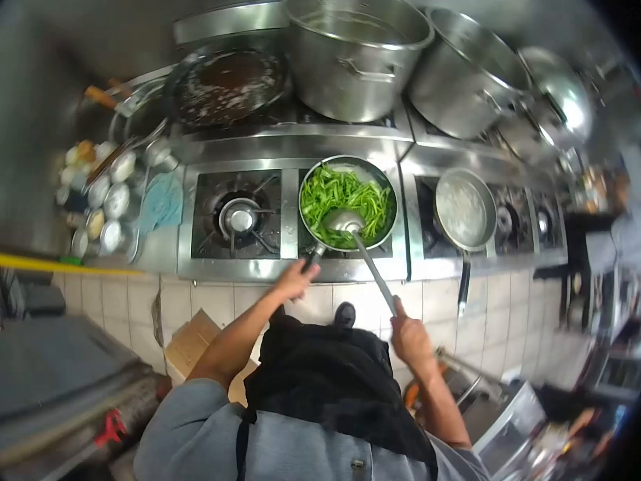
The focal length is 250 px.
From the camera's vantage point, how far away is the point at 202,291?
137.4 centimetres

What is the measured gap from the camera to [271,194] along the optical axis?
0.78 meters

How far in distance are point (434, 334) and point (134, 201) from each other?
5.939ft

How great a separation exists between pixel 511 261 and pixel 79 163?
1825 millimetres

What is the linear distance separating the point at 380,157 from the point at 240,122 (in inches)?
19.53

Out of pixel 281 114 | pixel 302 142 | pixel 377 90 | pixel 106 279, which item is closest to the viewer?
pixel 377 90

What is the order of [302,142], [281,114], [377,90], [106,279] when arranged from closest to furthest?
[377,90] → [281,114] → [302,142] → [106,279]

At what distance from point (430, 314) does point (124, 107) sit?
2046 mm

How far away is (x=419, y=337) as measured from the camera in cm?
43.6

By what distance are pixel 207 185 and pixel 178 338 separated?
114.5cm

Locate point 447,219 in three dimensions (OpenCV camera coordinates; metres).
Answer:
(0.429, -0.068, 0.752)

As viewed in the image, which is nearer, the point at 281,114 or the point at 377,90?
the point at 377,90

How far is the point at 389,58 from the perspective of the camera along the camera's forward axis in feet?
1.43

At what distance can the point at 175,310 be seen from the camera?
137.3cm

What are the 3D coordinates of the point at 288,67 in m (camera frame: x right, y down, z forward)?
(-0.079, -0.495, 0.574)

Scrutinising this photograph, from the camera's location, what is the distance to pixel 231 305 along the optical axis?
56.56 inches

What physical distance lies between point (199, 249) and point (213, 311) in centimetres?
87.4

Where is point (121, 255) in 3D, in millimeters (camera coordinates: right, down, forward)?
(-749, 59, 710)

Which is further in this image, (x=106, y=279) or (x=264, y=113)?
(x=106, y=279)

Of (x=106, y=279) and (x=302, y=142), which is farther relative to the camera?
(x=106, y=279)

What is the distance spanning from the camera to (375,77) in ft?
1.42

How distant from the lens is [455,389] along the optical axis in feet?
3.58

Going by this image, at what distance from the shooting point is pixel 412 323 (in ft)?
1.50
